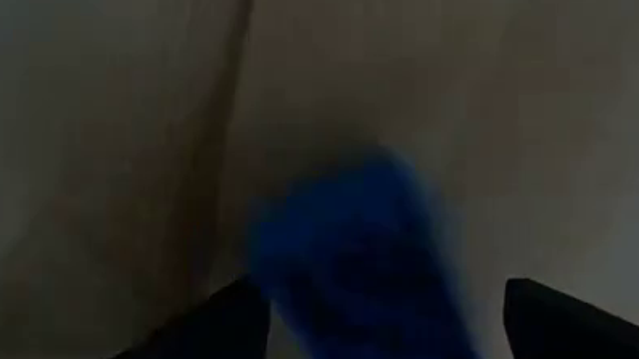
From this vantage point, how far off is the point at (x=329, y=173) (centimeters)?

about 10.4 centimeters

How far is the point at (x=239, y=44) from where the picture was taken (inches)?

about 3.6 inches

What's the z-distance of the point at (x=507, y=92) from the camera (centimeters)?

about 10.1 centimeters

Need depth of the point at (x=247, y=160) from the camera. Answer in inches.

about 4.0 inches

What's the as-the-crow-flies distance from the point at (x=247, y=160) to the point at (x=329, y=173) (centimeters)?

about 1.6 centimeters

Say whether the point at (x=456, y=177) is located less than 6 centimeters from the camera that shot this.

no

